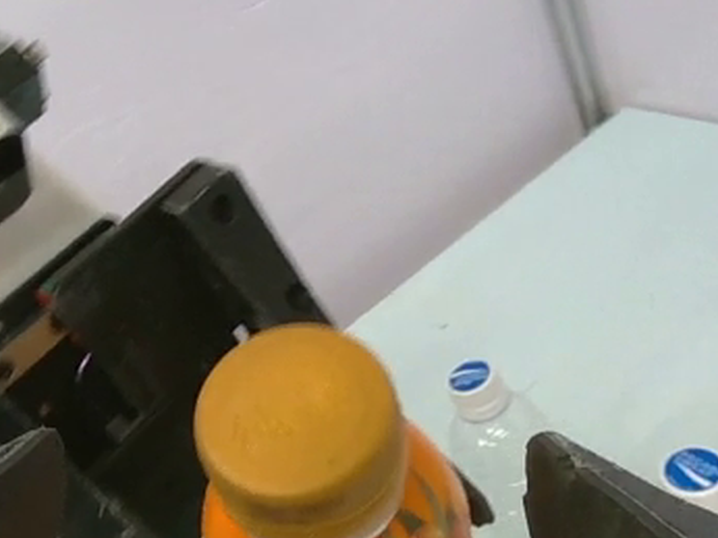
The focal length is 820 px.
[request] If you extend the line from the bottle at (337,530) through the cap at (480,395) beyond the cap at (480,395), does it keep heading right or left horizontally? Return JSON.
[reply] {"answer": "right"}
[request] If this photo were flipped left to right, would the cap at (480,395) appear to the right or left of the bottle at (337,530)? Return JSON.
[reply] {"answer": "left"}
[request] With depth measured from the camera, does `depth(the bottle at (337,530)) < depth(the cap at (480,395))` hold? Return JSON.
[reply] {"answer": "yes"}
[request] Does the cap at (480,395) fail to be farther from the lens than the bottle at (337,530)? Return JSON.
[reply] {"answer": "no"}
